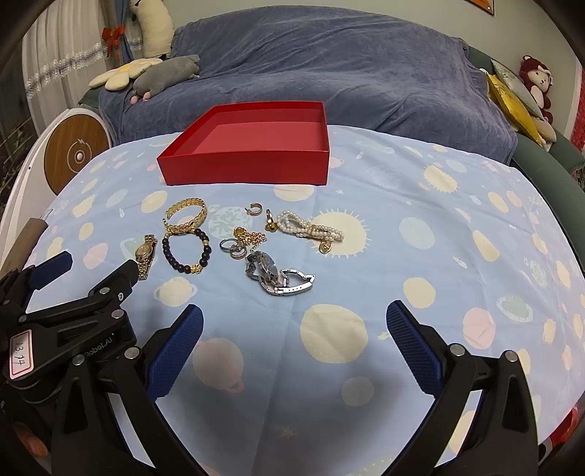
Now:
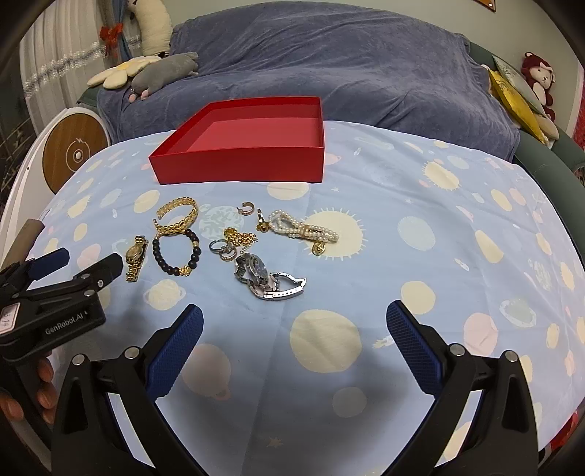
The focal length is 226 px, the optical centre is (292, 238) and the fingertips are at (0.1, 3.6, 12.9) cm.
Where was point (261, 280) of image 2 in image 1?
[271, 276]
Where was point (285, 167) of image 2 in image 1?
[291, 170]
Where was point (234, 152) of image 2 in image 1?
[242, 155]
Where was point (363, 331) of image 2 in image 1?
[369, 324]
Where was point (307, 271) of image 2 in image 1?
[315, 267]
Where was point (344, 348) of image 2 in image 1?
[351, 340]
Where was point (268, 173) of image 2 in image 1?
[274, 175]
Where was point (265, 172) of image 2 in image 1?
[271, 174]
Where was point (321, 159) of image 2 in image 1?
[326, 163]
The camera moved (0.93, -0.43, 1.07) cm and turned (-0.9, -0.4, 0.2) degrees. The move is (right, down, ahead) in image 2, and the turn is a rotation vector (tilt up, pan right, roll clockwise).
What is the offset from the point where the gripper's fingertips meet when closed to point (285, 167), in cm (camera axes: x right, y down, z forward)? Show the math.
Same point in image 1: (291, 170)
Lens distortion: small
Corrected for the turn = (291, 170) rotated by (0.9, 0.4, -0.2) degrees = (292, 166)
Parallax in x = 292 − 285 = 7 px, too small to triangulate
Estimated depth ≈ 26.3 cm
Right of the camera ≈ -0.9 cm
Down from the camera ≈ -8.5 cm
From the fingertips = (right, down, depth) − fingertips = (-0.9, -8.5, 26.3) − (0.1, 3.6, 12.9) = (-1.0, -12.1, 13.4) cm
Between the fingers? no
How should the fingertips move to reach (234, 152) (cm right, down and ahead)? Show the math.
Same point in image 1: (242, 155)
Lens distortion: small
Corrected for the turn = (242, 155) rotated by (0.9, 0.4, -0.2) degrees = (243, 151)
Parallax in x = 243 − 234 = 9 px, too small to triangulate
Estimated depth ≈ 24.9 cm
Right of the camera ≈ -7.0 cm
Down from the camera ≈ -10.2 cm
From the fingertips = (right, down, depth) − fingertips = (-7.0, -10.2, 24.9) − (0.1, 3.6, 12.9) = (-7.1, -13.8, 12.0) cm
Between the fingers? no
